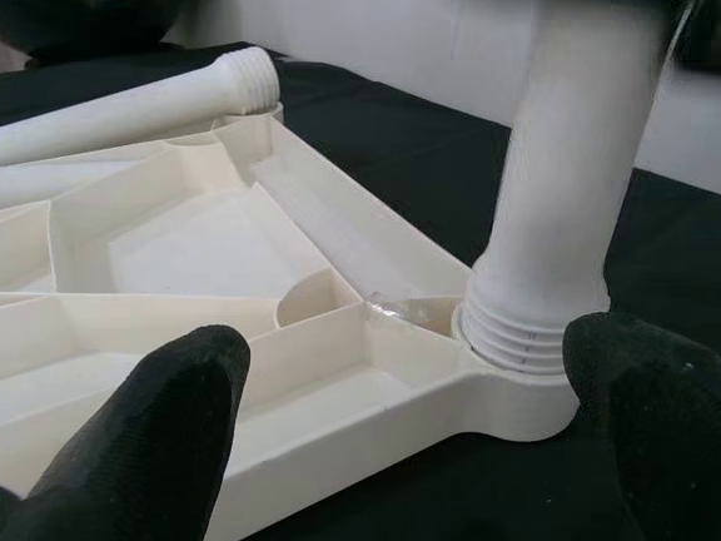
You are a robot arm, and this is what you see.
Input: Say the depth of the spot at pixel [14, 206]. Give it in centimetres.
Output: Close to 31 centimetres.
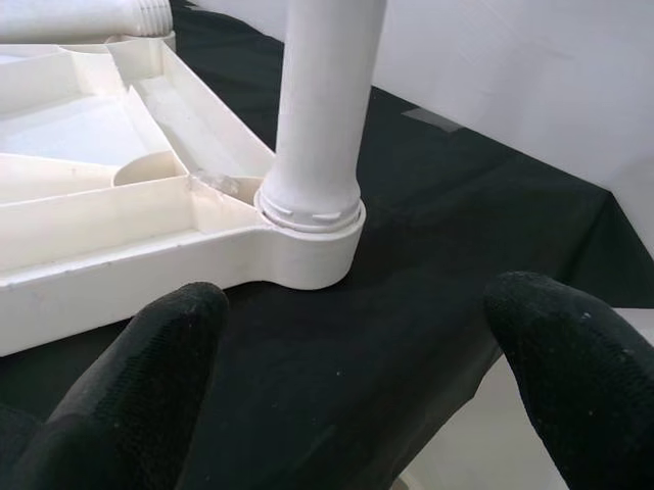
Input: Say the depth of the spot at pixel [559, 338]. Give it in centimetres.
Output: Close to 7 centimetres.
